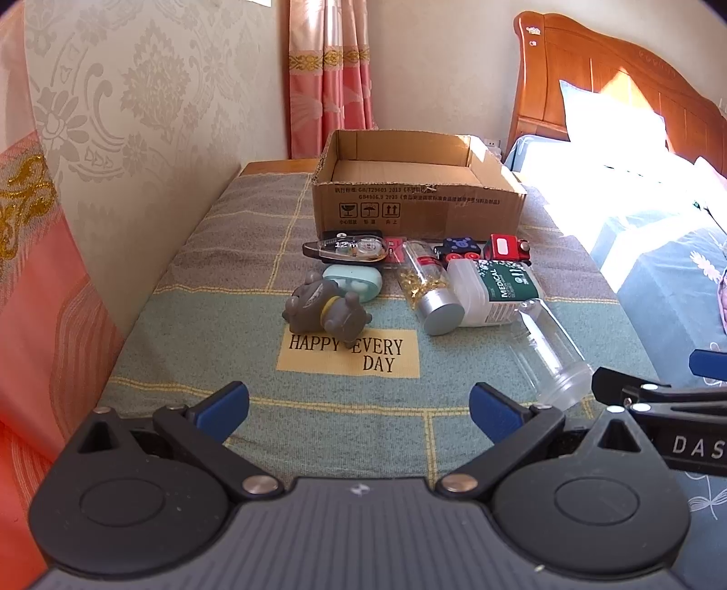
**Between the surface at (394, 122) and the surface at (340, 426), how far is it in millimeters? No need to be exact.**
They're about 1532 mm apart.

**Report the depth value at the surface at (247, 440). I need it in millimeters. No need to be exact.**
The surface at (247, 440) sits about 230 mm away.

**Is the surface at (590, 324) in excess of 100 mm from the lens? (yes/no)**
yes

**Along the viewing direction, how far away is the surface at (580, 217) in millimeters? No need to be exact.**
The camera is 859 mm from the surface at (580, 217).

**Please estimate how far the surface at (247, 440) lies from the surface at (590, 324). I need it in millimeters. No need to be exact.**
approx 359 mm

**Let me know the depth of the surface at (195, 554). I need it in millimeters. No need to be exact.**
Roughly 38 mm from the viewpoint.

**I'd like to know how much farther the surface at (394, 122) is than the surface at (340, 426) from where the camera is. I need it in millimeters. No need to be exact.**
Estimated 1188 mm.

